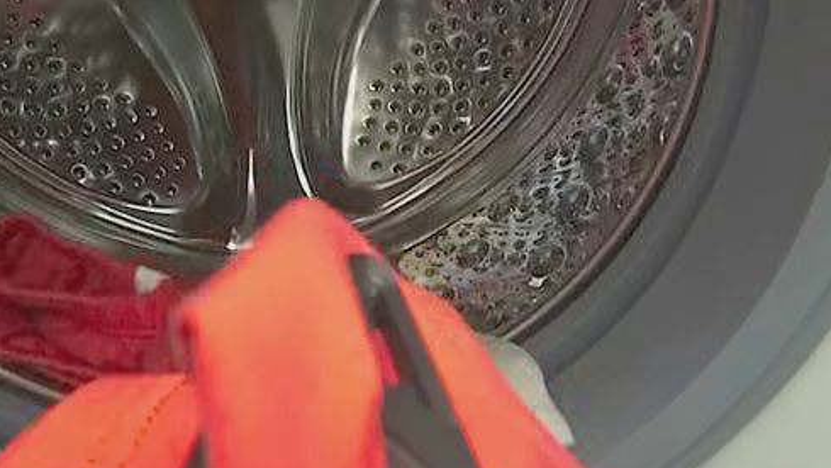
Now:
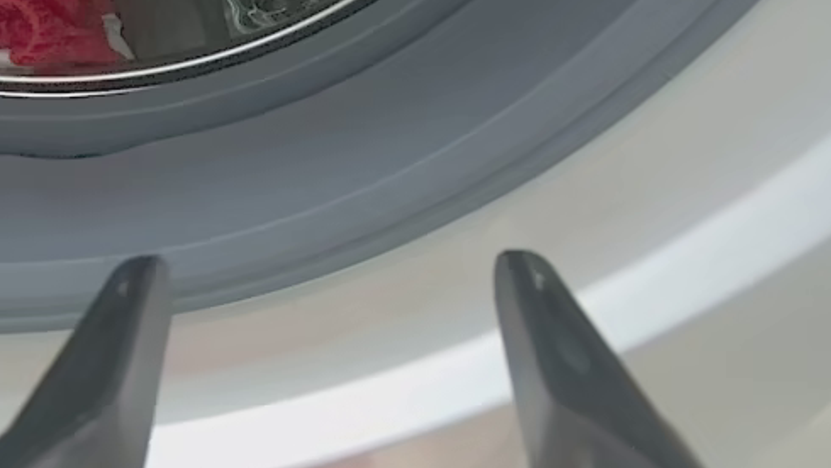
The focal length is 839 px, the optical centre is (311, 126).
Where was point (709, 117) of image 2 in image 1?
out of view
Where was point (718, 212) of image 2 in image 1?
out of view
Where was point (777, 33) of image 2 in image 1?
[819, 406]
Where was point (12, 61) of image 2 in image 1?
hidden
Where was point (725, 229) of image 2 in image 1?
out of view
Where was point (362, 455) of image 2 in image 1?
out of view
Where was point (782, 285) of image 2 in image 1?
out of view
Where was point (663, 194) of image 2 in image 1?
out of view
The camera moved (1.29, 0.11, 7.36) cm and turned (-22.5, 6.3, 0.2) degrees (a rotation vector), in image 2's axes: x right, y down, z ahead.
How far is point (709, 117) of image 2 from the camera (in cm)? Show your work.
In image 1: out of view, so can't triangulate
Depth ≈ 19.6 cm
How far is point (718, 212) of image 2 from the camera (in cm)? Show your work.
In image 1: out of view, so can't triangulate
Depth ≈ 22.0 cm
